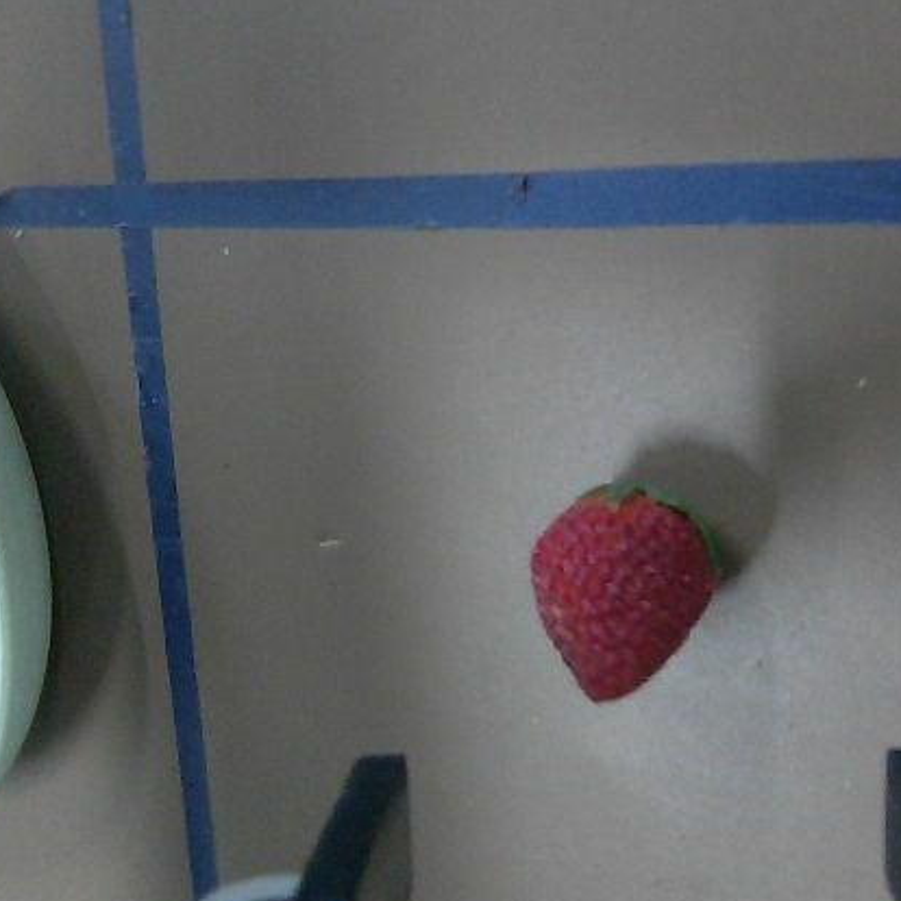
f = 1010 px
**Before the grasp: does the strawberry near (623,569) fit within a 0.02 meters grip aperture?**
No.

